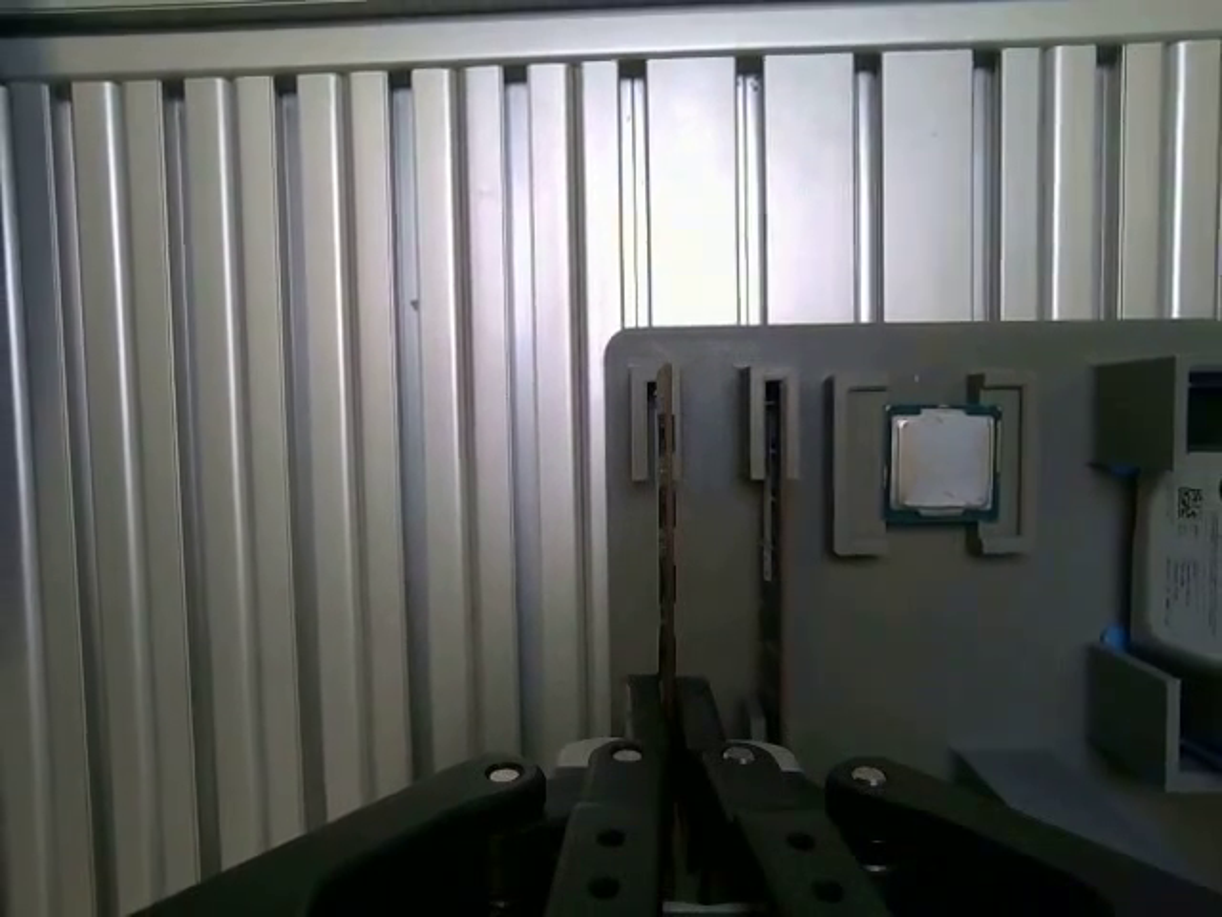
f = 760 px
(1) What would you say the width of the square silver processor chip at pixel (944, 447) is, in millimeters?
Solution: 32
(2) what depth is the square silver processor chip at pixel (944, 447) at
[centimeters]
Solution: 23.5
